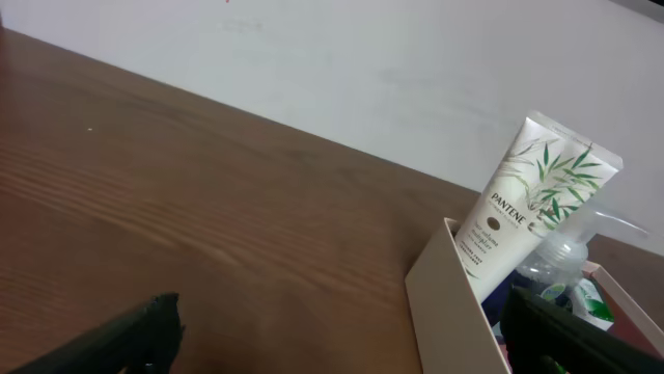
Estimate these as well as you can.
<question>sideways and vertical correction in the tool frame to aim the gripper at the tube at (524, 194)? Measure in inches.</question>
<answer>right by 5.6 inches / down by 1.7 inches</answer>
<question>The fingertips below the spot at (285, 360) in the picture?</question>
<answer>no</answer>
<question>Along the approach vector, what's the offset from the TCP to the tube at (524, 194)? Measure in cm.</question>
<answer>15.4 centimetres</answer>
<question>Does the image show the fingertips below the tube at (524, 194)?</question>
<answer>yes</answer>
